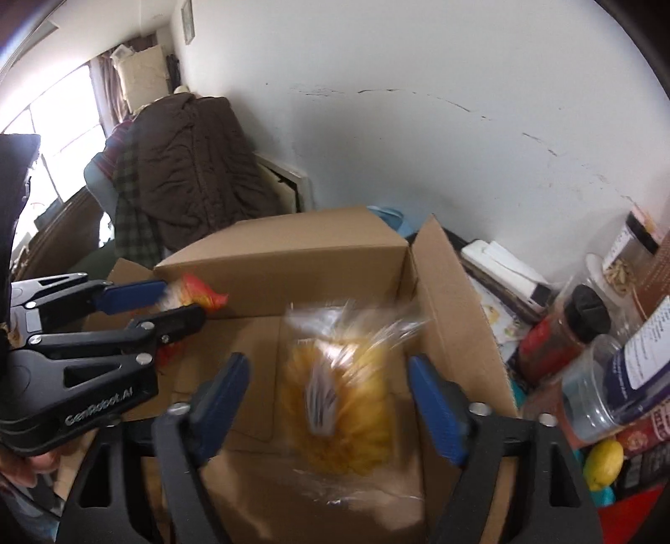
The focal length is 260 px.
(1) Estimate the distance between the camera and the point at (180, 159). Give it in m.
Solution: 0.503
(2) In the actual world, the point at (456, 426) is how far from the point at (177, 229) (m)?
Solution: 0.692
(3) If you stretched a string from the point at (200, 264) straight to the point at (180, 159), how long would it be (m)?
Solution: 0.495
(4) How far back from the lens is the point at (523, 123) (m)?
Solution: 0.198
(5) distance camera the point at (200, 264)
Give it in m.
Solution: 0.202
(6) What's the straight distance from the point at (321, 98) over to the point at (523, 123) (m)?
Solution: 0.434
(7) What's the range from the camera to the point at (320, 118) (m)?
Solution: 0.511
